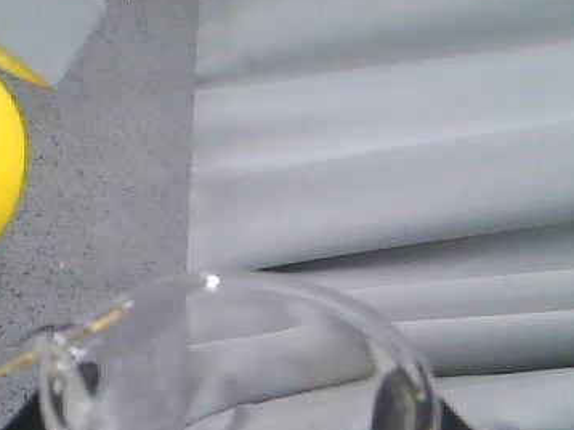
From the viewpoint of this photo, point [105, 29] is 54.9 cm away.
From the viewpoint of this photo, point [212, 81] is 73.9 cm away.
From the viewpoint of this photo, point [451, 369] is 58.5 cm away.
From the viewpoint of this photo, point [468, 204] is 61.8 cm away.
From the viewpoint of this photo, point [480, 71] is 69.8 cm away.
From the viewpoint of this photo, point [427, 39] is 70.8 cm away.
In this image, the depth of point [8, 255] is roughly 41.1 cm.
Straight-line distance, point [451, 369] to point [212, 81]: 34.3 cm.
